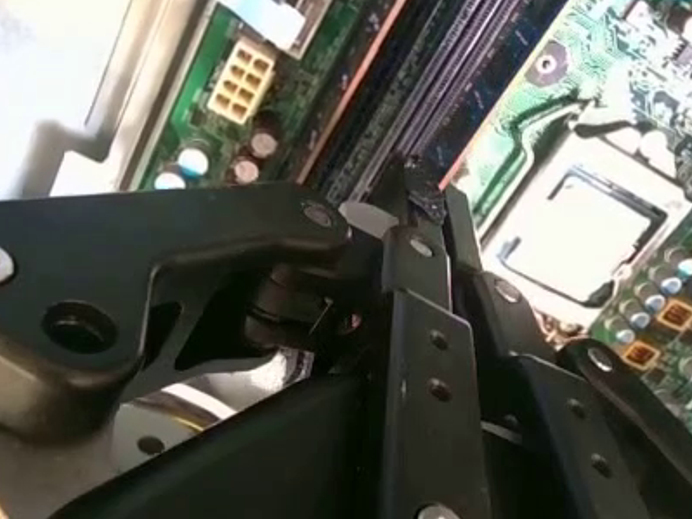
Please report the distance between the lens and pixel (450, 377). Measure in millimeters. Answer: The camera is 87 mm from pixel (450, 377).
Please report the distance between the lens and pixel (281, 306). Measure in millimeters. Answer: The camera is 110 mm from pixel (281, 306).
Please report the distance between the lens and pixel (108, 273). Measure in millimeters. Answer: The camera is 80 mm from pixel (108, 273).
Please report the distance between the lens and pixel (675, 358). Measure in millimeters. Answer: The camera is 225 mm from pixel (675, 358).
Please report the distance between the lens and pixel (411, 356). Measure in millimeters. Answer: The camera is 87 mm from pixel (411, 356).
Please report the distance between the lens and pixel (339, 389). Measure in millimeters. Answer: The camera is 87 mm from pixel (339, 389).
